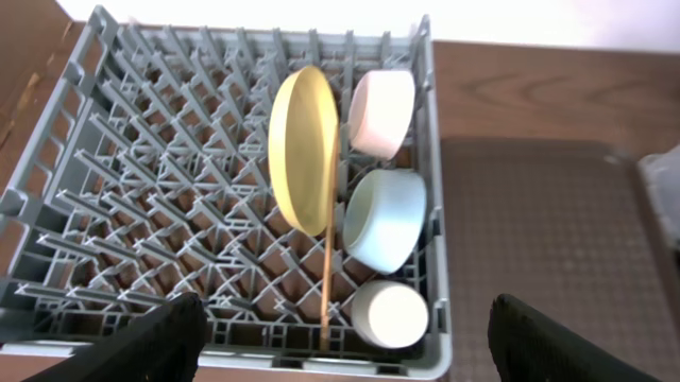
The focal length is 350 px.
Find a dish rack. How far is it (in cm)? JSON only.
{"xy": [126, 181], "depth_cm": 47.9}
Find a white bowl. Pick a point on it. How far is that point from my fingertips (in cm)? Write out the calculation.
Where the fingertips would meet: pixel (339, 313), depth ≈ 9.5 cm
White bowl: pixel (379, 111), depth ≈ 39.4 cm
Ahead = object depth − fingertip depth = 39.4 − 9.5 = 29.9 cm
Right of the fingertips ≈ 4.3 cm
Down from the fingertips ≈ -12.5 cm
Straight-line distance = √(ahead² + right² + down²) = √(29.9² + 4.3² + (-12.5)²) = 32.7 cm
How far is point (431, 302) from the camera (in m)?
0.35
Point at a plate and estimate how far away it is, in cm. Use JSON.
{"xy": [303, 149], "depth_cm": 38.6}
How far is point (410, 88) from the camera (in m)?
0.40
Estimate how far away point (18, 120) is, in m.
0.54
